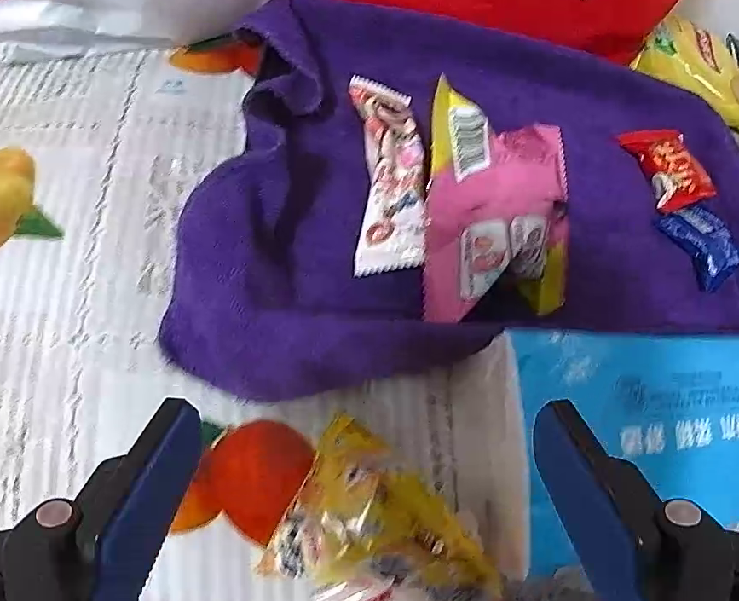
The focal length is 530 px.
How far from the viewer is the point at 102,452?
0.182 m

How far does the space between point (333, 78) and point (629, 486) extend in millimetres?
270

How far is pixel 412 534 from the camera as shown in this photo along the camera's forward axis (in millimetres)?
133

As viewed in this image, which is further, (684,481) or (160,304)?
(160,304)

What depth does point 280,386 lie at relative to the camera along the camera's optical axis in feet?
0.639

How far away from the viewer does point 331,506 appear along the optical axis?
141 mm

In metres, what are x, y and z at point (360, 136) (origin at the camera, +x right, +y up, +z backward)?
(-0.005, 0.087, -0.271)

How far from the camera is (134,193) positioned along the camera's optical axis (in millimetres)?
231

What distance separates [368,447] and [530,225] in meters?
0.104

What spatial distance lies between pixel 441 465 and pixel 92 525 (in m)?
0.162

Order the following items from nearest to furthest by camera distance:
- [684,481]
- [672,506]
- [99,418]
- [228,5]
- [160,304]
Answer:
1. [672,506]
2. [684,481]
3. [99,418]
4. [160,304]
5. [228,5]

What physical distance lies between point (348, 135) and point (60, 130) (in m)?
0.160

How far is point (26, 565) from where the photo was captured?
0.190 feet

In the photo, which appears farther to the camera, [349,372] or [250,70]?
[250,70]

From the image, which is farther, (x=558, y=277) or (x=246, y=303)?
(x=558, y=277)

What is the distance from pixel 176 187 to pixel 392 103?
121mm

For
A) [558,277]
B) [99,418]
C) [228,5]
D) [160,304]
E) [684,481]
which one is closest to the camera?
[684,481]

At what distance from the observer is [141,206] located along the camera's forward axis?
230 mm

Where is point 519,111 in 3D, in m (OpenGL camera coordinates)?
(0.097, 0.120, -0.311)

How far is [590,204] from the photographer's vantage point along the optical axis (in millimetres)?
290

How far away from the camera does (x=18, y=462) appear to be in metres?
0.170

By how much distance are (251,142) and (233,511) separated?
0.149m

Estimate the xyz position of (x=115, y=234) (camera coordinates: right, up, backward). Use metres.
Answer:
(-0.118, 0.030, -0.221)
